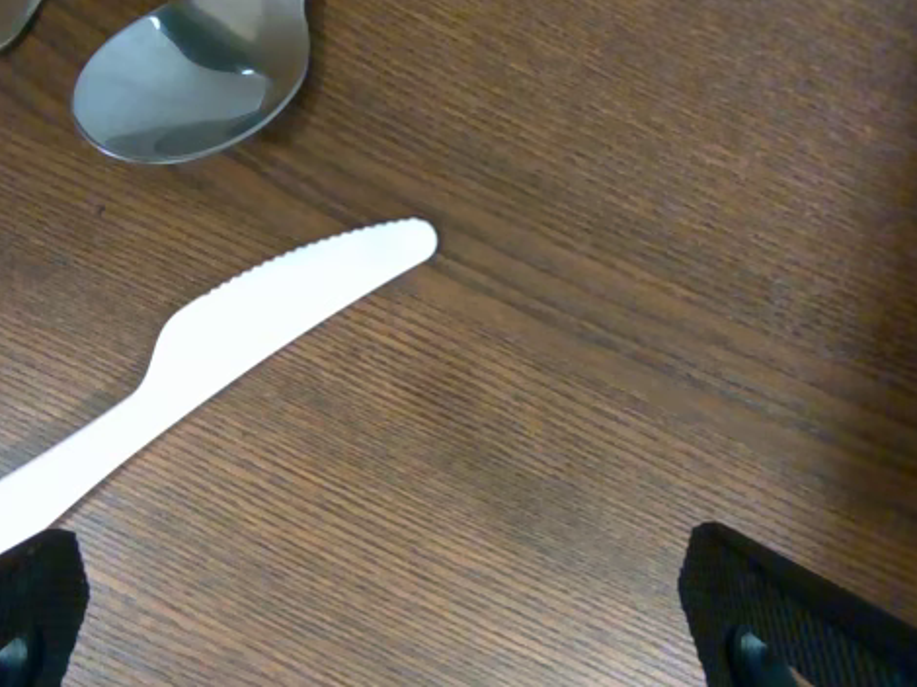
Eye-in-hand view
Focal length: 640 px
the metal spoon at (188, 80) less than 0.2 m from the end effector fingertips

yes

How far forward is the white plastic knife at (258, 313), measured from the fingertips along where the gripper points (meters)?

0.076 m

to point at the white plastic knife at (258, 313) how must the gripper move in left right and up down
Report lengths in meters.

left by 0.032 m; up by 0.007 m

